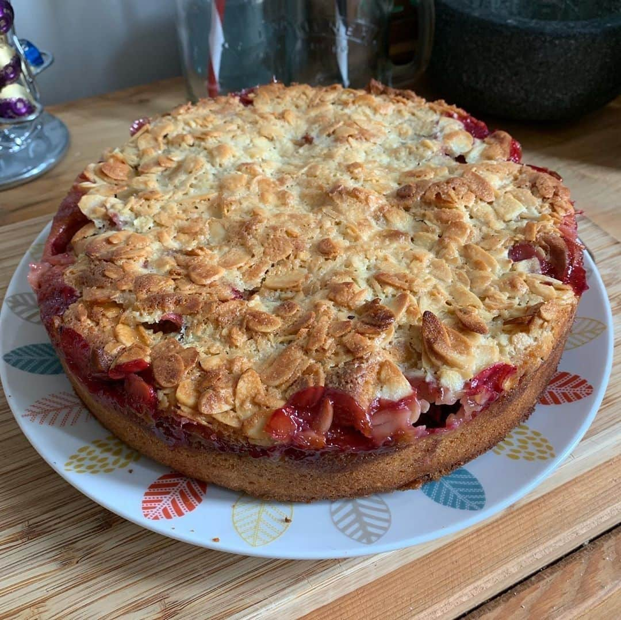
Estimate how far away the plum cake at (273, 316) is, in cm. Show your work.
Edges: (27, 278), (585, 278)
True size ~ 23.9 cm
Size in pixels = 585 - 27 = 558 px
Focal length ~ 700 px
Distance from the camera = focal length * true size / size in pixels = 700 * 23.9 / 558 = 30.0 cm
